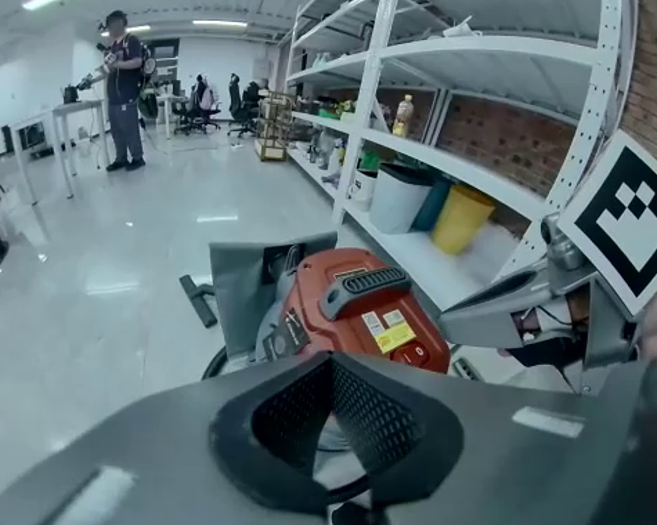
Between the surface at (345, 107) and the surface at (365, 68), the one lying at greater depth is the surface at (345, 107).
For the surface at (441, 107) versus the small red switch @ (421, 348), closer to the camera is the small red switch @ (421, 348).
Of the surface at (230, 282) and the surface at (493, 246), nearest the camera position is the surface at (230, 282).
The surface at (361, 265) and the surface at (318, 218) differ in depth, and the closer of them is the surface at (361, 265).
